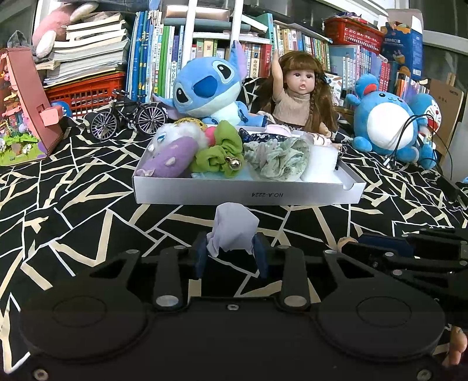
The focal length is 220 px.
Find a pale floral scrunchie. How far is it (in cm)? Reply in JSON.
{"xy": [278, 159], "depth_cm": 27.9}
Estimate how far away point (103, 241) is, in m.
0.174
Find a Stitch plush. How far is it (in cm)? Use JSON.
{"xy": [208, 88], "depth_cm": 37.7}
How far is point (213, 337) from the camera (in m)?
0.045
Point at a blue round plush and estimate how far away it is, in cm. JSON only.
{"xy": [386, 123], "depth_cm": 44.1}
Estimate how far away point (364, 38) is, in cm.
52.0
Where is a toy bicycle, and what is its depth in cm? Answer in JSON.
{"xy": [128, 117], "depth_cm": 42.9}
